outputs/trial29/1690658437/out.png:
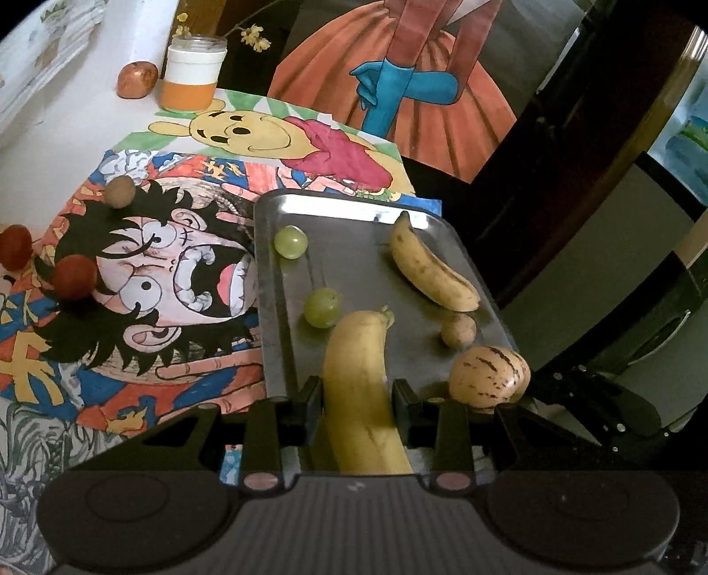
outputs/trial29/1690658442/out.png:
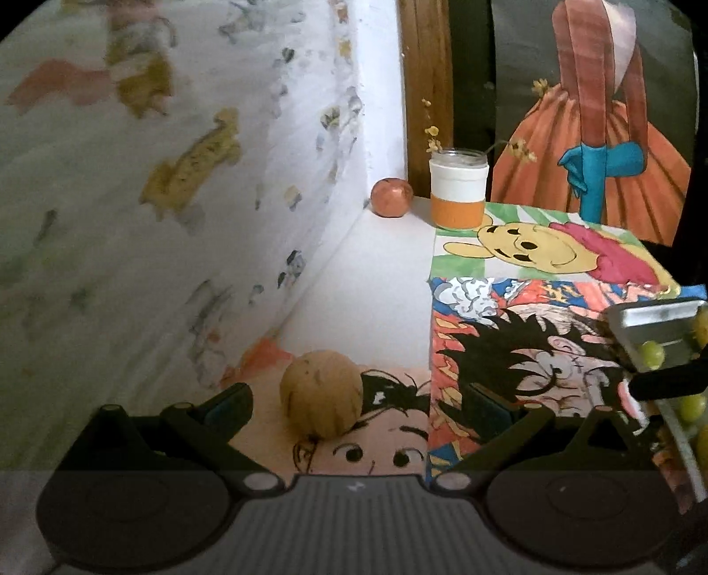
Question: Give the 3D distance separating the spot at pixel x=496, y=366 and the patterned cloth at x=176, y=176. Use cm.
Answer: 24.0 cm

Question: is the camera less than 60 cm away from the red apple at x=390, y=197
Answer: yes

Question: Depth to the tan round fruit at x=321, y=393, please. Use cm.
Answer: 17.6 cm

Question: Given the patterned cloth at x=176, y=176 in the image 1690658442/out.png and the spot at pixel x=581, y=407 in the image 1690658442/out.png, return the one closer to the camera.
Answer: the patterned cloth at x=176, y=176 in the image 1690658442/out.png

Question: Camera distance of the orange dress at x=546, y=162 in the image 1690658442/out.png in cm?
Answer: 61.8 cm

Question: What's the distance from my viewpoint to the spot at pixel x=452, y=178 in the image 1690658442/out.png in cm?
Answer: 40.2 cm

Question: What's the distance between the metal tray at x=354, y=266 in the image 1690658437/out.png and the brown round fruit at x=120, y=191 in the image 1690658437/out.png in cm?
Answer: 21.0 cm

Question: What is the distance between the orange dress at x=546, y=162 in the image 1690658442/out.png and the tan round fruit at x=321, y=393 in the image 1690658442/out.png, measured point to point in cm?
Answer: 74.4 cm

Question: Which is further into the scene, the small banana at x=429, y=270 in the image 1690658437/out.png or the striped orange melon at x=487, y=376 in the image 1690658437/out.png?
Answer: the small banana

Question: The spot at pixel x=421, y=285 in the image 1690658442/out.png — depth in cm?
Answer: 33.3 cm

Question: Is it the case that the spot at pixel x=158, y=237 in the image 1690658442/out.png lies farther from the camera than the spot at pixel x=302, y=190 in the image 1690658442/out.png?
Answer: no

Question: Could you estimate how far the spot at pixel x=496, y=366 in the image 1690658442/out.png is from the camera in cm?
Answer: 23.4 cm

